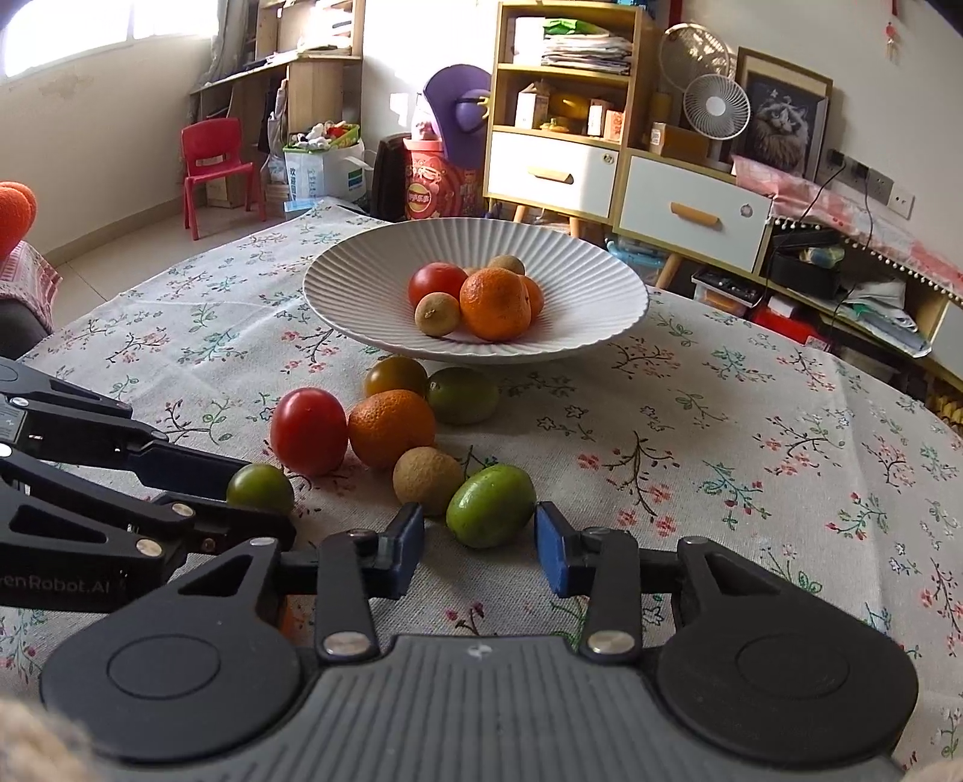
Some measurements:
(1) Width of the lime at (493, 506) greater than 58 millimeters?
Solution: No.
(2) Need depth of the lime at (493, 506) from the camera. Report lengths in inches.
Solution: Its depth is about 5.9 inches.
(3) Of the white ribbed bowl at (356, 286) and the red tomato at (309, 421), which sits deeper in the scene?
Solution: Looks like the white ribbed bowl.
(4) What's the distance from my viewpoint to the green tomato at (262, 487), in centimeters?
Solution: Around 14.8 centimeters.
